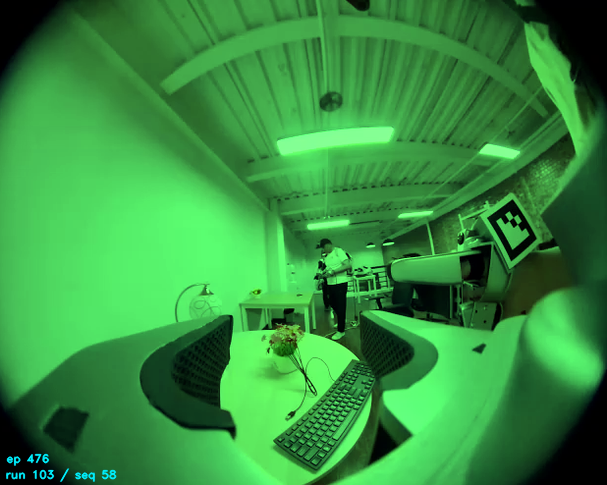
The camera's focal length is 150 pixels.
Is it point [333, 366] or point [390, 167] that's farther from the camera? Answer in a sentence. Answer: For point [333, 366] versus point [390, 167], the deeper object is point [390, 167].
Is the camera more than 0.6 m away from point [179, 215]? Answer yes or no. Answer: Yes.
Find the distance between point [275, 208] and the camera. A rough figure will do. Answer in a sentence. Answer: Measured from the camera, point [275, 208] is 3.7 m away.
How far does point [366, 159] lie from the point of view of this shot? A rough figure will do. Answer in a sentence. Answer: In this image, the depth of point [366, 159] is roughly 2.0 m.
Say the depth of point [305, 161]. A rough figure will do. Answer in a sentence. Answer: Relative to the camera, point [305, 161] sits at a depth of 2.1 m.
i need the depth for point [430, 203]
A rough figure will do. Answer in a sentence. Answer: Point [430, 203] has a depth from the camera of 4.5 m.
